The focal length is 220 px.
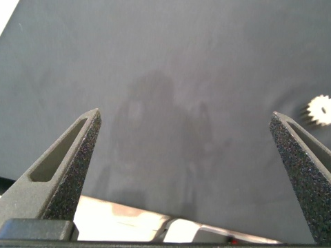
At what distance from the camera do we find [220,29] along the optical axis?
35.0 cm

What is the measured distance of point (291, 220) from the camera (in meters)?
0.289

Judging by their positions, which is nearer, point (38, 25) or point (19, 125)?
point (19, 125)

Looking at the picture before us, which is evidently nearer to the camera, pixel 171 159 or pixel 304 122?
pixel 171 159

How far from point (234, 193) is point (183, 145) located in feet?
0.297

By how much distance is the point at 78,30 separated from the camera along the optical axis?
0.314 meters

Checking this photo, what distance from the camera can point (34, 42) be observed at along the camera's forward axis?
300mm

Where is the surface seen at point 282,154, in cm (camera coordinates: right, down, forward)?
(5.9, 1.6, 11.3)

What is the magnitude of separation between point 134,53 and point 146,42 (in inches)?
1.04

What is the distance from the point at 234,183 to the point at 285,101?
149 mm

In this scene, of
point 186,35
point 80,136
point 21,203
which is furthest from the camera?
point 186,35

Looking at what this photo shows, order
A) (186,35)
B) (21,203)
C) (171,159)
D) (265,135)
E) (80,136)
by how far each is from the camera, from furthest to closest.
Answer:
(186,35)
(265,135)
(171,159)
(80,136)
(21,203)

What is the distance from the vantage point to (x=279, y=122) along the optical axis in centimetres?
11.7

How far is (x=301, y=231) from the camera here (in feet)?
0.942

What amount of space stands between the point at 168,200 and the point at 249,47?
0.261 m

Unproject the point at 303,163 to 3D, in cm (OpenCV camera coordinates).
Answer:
(5.8, 1.7, 9.3)

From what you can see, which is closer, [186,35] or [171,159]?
[171,159]

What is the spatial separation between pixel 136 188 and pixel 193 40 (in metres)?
0.229

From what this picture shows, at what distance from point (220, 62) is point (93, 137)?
267 mm

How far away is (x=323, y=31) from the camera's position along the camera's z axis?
379 millimetres

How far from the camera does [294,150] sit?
0.329 ft

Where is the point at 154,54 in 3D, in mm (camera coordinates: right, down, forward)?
(-15, -100, 322)

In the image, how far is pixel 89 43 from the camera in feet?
1.021
